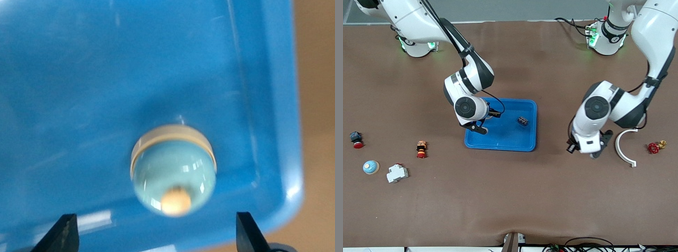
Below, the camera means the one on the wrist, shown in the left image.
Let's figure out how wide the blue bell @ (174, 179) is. 6.2 centimeters
